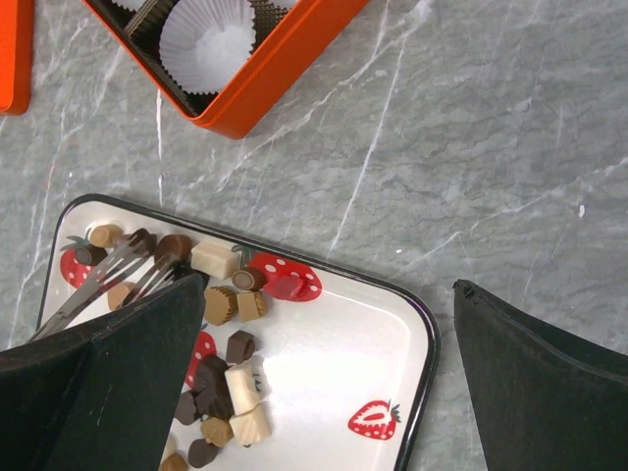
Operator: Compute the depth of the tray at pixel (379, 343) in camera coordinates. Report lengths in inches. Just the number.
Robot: 13
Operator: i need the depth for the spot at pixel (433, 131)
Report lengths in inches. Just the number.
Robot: 12
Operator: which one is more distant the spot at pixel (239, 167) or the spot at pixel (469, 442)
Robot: spot at pixel (239, 167)
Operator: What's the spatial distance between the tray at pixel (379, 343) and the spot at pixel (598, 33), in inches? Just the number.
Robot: 11
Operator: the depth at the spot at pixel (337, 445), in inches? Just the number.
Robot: 13
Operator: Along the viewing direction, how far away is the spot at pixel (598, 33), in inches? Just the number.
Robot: 11
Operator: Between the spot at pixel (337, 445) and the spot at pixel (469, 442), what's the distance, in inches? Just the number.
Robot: 4
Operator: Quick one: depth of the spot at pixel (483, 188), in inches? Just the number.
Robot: 12
